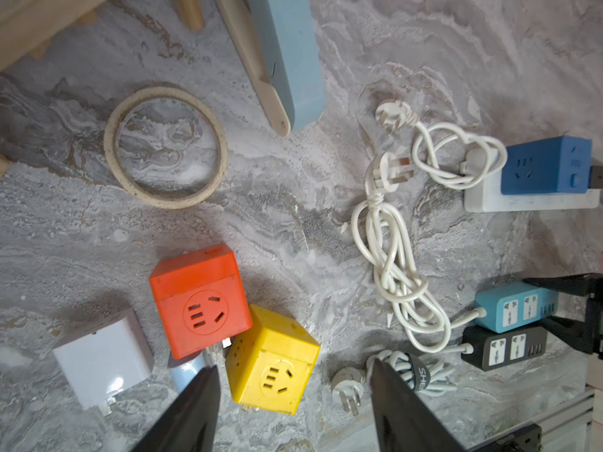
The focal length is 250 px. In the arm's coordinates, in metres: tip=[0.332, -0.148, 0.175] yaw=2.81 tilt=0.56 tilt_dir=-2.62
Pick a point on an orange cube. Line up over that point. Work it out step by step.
Orange cube: at (197, 286)
Spot straight below the gripper: (242, 294)
Offset right in the picture ≈ -0.032 m
Offset up in the picture ≈ 0.009 m
Picture right, in the arm's axes = (cos(yaw), sin(yaw)) = (cos(2.81), sin(2.81)) = (-0.946, 0.326)
Picture up, in the arm's axes = (-sin(yaw), cos(yaw)) = (-0.326, -0.946)
Move = offset right · picture right + offset up · picture up = -0.032 · (-0.946, 0.326) + 0.009 · (-0.326, -0.946) = (0.027, -0.019) m
Goal = tip + move = (0.332, -0.148) + (0.027, -0.019) = (0.359, -0.167) m
Length of the move = √(0.027² + (-0.019)²) = 0.033 m
Lined up before moving (within 0.02 m)? 0.033 ≥ 0.02, so no
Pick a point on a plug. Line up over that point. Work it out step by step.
Plug: at (348, 390)
Spot straight below the gripper: (242, 294)
Offset right in the picture ≈ 0.118 m
Offset up in the picture ≈ -0.120 m
Picture right, in the arm's axes = (cos(yaw), sin(yaw)) = (cos(2.81), sin(2.81)) = (-0.946, 0.326)
Picture up, in the arm's axes = (-sin(yaw), cos(yaw)) = (-0.326, -0.946)
Move = offset right · picture right + offset up · picture up = 0.118 · (-0.946, 0.326) + (-0.120) · (-0.326, -0.946) = (-0.073, 0.152) m
Goal = tip + move = (0.332, -0.148) + (-0.073, 0.152) = (0.259, 0.004) m
Length of the move = √((-0.073)² + 0.152²) = 0.169 m
Lined up before moving (within 0.02 m)? 0.169 ≥ 0.02, so no
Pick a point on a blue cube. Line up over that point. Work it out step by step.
Blue cube: at (548, 165)
Spot straight below the gripper: (242, 294)
Offset right in the picture ≈ 0.346 m
Offset up in the picture ≈ 0.109 m
Picture right, in the arm's axes = (cos(yaw), sin(yaw)) = (cos(2.81), sin(2.81)) = (-0.946, 0.326)
Picture up, in the arm's axes = (-sin(yaw), cos(yaw)) = (-0.326, -0.946)
Move = offset right · picture right + offset up · picture up = 0.346 · (-0.946, 0.326) + 0.109 · (-0.326, -0.946) = (-0.363, 0.010) m
Goal = tip + move = (0.332, -0.148) + (-0.363, 0.010) = (-0.031, -0.138) m
Length of the move = √((-0.363)² + 0.010²) = 0.363 m
Lined up before moving (within 0.02 m)? 0.363 ≥ 0.02, so no
